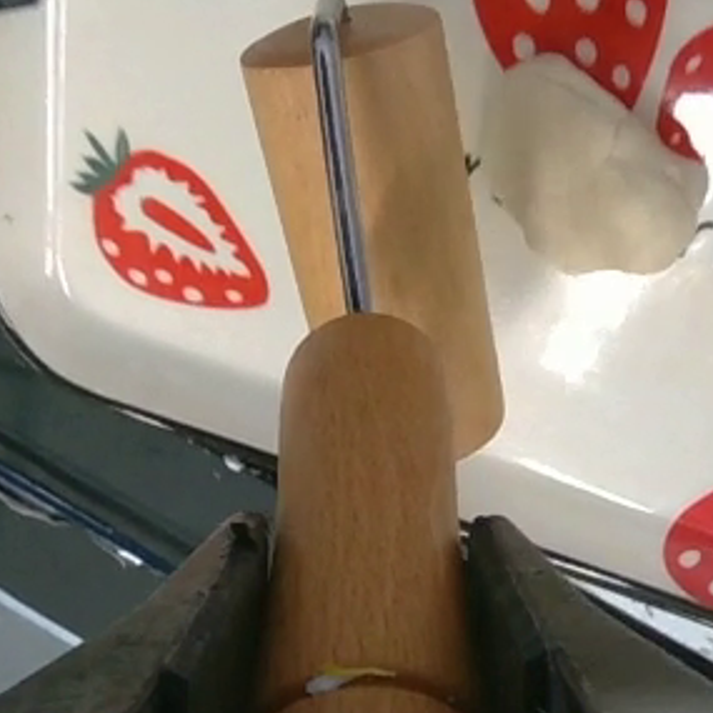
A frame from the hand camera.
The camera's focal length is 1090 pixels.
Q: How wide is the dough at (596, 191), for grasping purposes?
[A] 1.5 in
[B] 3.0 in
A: A
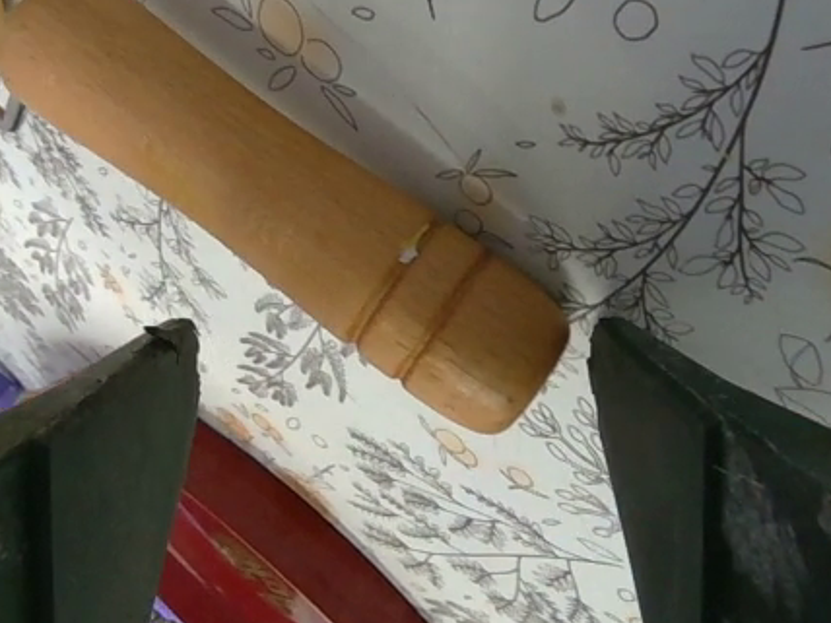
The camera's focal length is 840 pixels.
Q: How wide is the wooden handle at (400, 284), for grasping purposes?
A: 1.0 in.
